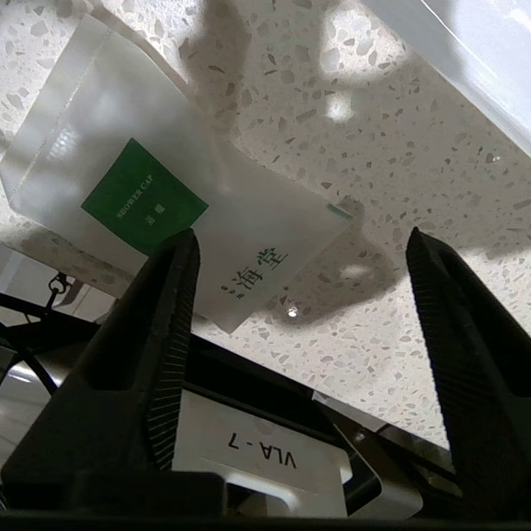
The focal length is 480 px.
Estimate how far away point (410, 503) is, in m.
0.432
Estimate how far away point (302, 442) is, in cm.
39.1
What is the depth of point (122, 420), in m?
0.078
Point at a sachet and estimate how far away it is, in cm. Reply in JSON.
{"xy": [146, 191], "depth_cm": 14.1}
